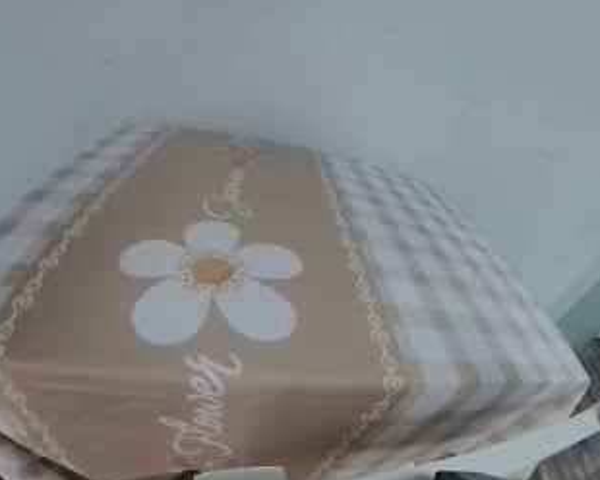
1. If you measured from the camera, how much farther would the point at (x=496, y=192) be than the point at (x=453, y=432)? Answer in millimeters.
587 millimetres.
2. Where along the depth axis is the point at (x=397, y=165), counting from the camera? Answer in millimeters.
803 millimetres.
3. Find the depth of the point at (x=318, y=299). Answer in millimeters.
271 millimetres.
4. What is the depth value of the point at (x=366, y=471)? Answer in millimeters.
333 millimetres.
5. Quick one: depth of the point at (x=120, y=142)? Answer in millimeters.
513 millimetres.
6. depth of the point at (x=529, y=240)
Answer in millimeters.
1002 millimetres.
